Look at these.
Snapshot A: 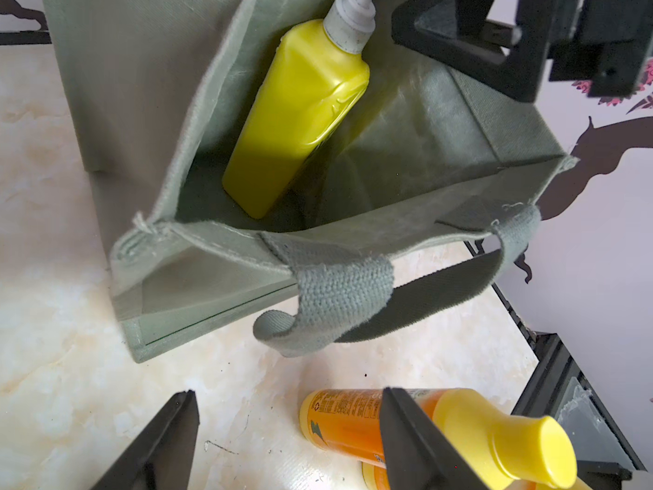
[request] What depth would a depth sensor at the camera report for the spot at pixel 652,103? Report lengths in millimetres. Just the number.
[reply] 474
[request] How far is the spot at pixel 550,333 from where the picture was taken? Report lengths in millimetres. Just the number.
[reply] 683
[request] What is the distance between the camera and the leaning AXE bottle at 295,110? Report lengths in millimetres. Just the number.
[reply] 258
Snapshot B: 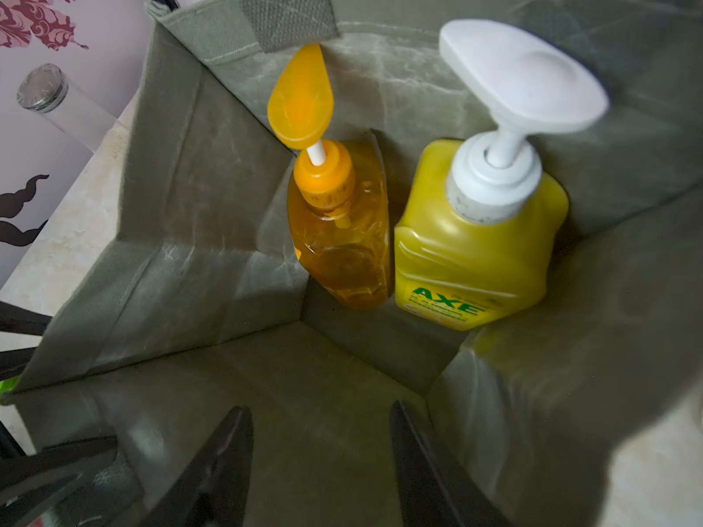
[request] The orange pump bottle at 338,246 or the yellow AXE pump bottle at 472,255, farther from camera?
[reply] orange pump bottle
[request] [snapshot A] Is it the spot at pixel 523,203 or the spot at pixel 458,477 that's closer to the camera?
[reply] spot at pixel 458,477
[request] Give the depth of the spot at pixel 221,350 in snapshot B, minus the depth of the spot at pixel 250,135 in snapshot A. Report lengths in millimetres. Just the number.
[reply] -49
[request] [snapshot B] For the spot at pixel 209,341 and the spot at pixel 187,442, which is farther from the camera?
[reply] spot at pixel 209,341
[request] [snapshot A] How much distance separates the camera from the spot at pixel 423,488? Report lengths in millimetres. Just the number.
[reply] 74
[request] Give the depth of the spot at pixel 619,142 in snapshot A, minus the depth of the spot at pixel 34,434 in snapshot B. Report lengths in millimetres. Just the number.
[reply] 377
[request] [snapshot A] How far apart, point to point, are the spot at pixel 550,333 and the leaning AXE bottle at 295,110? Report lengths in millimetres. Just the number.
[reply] 681
